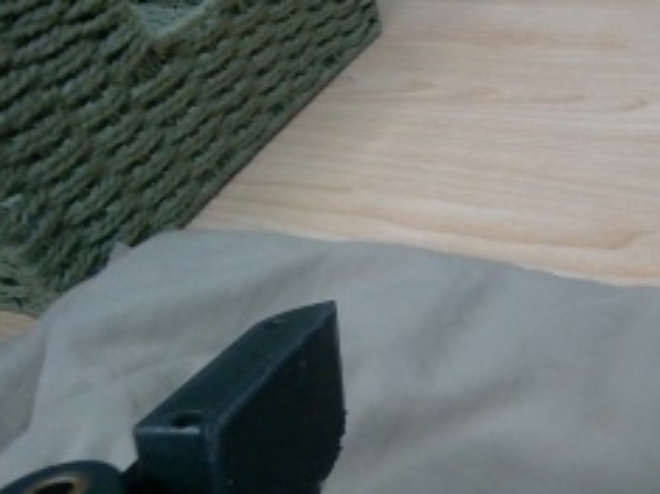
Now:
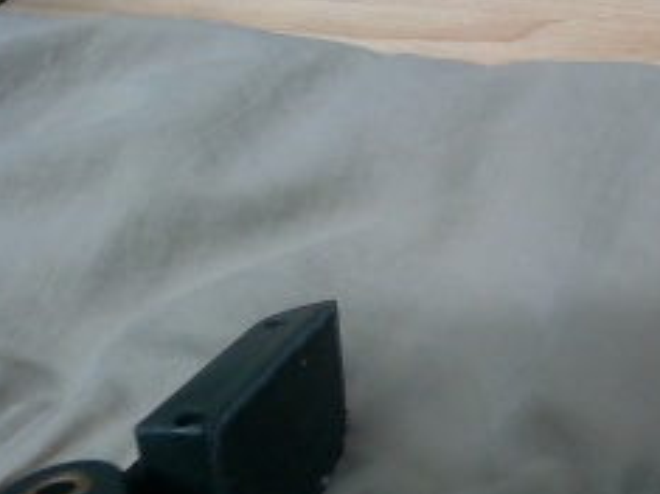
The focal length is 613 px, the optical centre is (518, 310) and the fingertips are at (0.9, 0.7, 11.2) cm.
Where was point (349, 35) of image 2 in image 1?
[486, 237]
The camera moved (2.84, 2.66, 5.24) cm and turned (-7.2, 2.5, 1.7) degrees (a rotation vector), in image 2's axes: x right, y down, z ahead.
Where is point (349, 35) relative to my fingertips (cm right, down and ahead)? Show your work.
In image 1: (486, 237)
Lens distortion: small
With the camera's turn undone = (486, 237) rotated by (7.2, -2.5, -1.7) degrees = (455, 158)
Shift in y = 158 - 35 = 123 px
Pixels from centre = 158 - 310 = -152 px
Depth = (focal length · move down - pixels from centre · move ahead) / shift = (613 · 2.66 - (-152) · 5.24) / 123 = (1630.58 - (-796.48)) / 123 = 2427.06 / 123 = 19.7 cm
Right of the camera = (x - centre x) · depth / focal length = (349 - 518) · 19.7 / 613 = -5.4 cm
Down from the camera = (y - centre y) · depth / focal length = (35 - 310) · 19.7 / 613 = -8.8 cm
Offset = (right, down, depth) - fingertips = (-5.4, -8.8, 19.7) - (0.9, 0.7, 11.2) = (-6.3, -9.5, 8.5) cm
Would closing now pinch that exact spot? no
